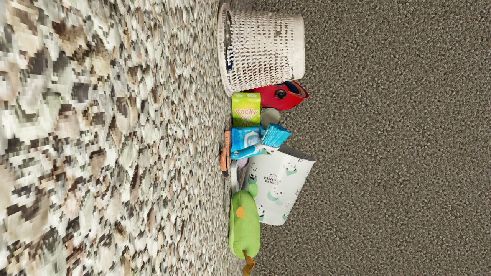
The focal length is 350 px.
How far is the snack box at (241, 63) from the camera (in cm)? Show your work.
Edge pixels: (240, 45), (241, 85)
Real size parallel to the image plane ~ 14.3 cm
Size in the image = sqrt((241 - 240)**2 + (85 - 45)**2) = 40 px
Distance from the camera = focal length * real size / size in the image = 350 * 14.3 / 40 = 125.1 cm
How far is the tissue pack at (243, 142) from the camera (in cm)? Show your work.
Edge pixels: (245, 127), (245, 158)
Real size parallel to the image plane ~ 9.2 cm
Size in the image = 158 - 127 = 31 px
Distance from the camera = focal length * real size / size in the image = 350 * 9.2 / 31 = 103.9 cm
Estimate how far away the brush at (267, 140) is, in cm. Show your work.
Edge pixels: (236, 160), (281, 126)
Real size parallel to the image plane ~ 16.0 cm
Size in the image = sqrt((281 - 236)**2 + (160 - 126)**2) = 56 px
Distance from the camera = focal length * real size / size in the image = 350 * 16.0 / 56 = 100.0 cm
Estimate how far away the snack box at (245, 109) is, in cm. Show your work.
Edge pixels: (245, 92), (245, 127)
Real size parallel to the image plane ~ 10.6 cm
Size in the image = 127 - 92 = 35 px
Distance from the camera = focal length * real size / size in the image = 350 * 10.6 / 35 = 106.0 cm
